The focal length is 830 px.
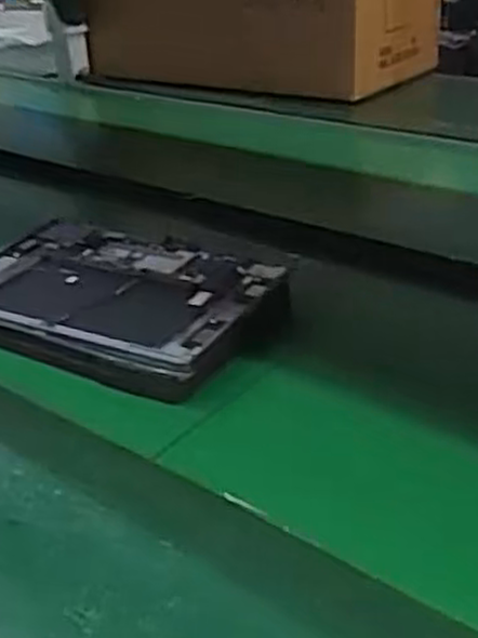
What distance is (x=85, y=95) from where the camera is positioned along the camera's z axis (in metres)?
1.453

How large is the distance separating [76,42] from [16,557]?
1.192 metres

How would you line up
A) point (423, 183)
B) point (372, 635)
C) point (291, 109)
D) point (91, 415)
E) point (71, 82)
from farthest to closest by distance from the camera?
1. point (71, 82)
2. point (291, 109)
3. point (423, 183)
4. point (91, 415)
5. point (372, 635)

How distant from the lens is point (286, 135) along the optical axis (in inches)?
42.97

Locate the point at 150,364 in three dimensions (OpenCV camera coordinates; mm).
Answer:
(-59, 31, 564)

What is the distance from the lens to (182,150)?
1.146 meters

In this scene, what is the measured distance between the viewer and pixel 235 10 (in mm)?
1339

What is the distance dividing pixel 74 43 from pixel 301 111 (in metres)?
0.502

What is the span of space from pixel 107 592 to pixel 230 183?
0.738m

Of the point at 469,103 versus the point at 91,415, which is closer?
the point at 91,415

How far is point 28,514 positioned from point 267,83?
1088mm

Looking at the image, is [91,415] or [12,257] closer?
[91,415]

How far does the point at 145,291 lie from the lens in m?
0.659

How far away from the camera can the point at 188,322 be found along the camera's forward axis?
1.983ft

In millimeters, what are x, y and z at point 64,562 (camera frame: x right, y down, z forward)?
(-89, 125, 436)

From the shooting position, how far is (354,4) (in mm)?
1131

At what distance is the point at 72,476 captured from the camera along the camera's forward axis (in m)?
0.492

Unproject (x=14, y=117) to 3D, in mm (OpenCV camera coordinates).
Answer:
(-380, -343, 1402)

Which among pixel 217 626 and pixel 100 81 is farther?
pixel 100 81

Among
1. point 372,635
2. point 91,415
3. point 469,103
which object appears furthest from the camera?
point 469,103

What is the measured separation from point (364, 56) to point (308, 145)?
0.301m

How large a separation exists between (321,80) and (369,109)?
0.093 m

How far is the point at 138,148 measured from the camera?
3.910 ft
